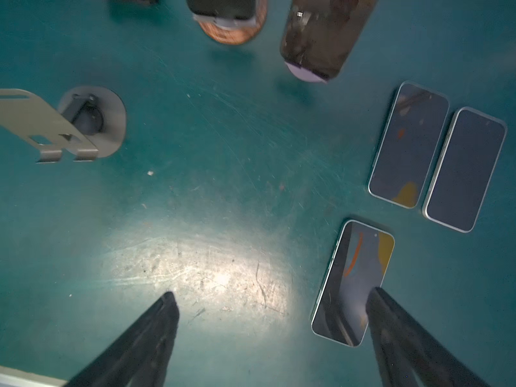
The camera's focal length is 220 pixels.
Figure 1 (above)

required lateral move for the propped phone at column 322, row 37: right
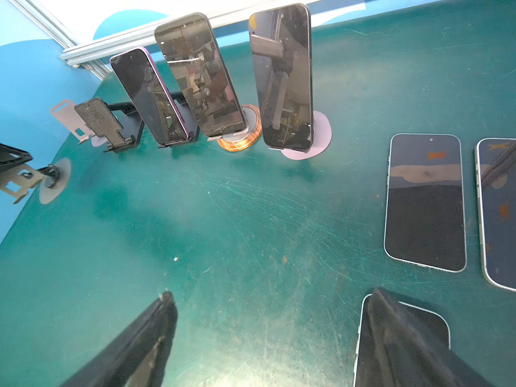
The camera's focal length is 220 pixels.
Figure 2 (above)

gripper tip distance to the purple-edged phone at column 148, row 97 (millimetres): 374
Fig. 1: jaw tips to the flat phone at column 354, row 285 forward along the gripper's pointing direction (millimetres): 135
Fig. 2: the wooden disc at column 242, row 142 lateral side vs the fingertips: left
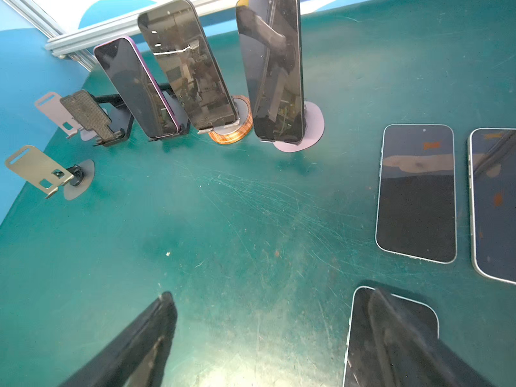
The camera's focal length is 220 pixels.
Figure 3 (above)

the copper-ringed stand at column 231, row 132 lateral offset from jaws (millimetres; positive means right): -56
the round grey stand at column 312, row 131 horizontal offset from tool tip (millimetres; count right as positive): 68
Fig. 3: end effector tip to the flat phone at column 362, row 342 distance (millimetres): 175
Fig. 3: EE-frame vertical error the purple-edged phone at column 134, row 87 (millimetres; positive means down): -52
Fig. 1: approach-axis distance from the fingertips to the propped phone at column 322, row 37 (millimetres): 194
